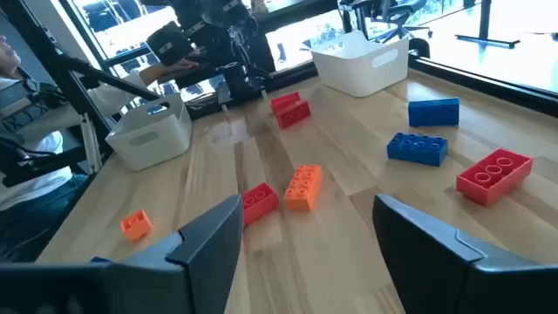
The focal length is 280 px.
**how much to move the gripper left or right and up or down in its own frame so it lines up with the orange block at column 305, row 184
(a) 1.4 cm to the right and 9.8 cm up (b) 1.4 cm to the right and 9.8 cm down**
(b)

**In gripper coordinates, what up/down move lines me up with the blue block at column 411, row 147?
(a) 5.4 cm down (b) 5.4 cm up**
(a)

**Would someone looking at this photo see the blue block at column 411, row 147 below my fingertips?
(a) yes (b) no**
(b)

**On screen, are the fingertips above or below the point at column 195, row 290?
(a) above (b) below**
(a)

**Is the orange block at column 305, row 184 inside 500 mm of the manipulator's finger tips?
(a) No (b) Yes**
(b)

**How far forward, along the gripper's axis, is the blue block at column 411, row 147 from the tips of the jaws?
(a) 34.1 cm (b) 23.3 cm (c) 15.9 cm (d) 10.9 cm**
(b)

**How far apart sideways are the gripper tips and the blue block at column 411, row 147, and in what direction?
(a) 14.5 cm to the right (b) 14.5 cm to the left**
(a)

